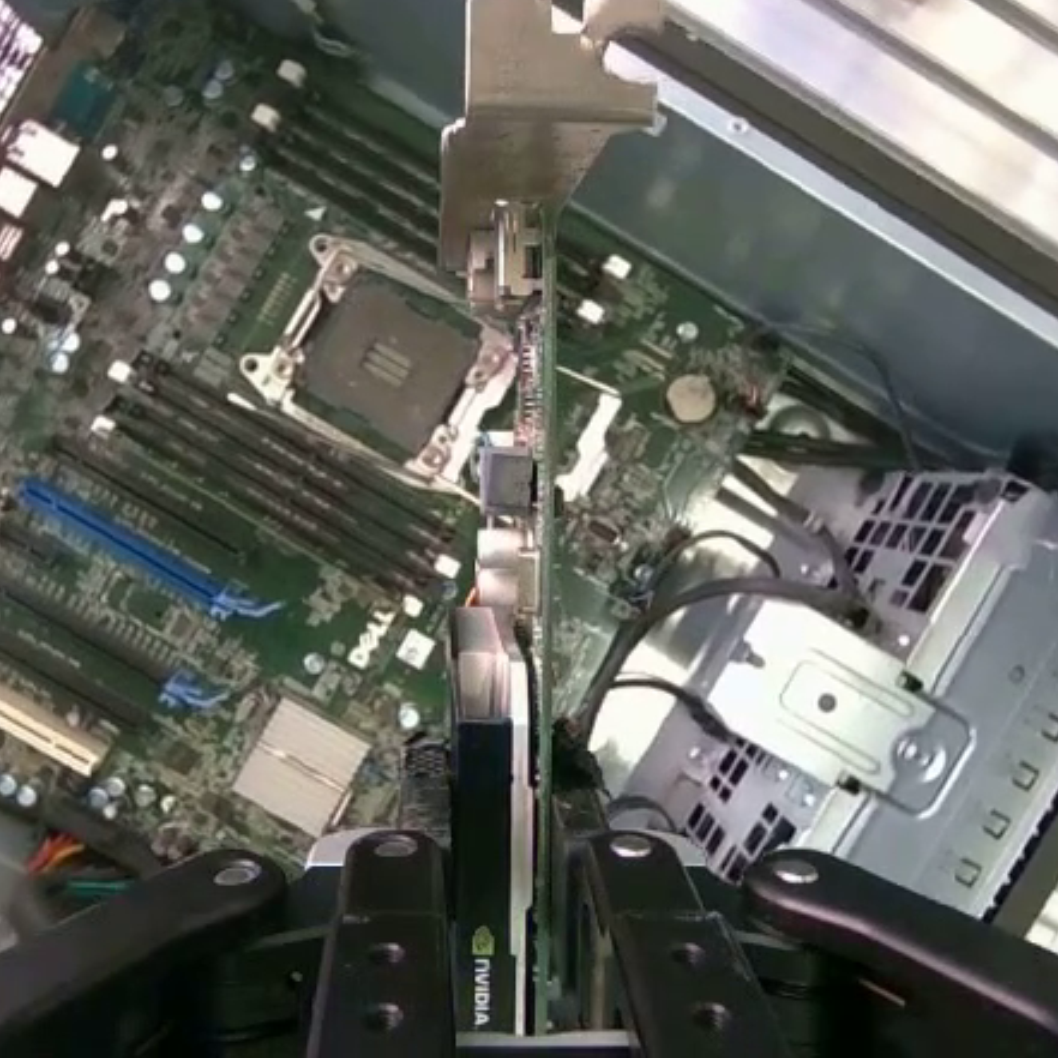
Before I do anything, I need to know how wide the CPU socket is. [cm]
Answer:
8.6
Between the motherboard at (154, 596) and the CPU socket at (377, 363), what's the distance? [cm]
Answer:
13.1
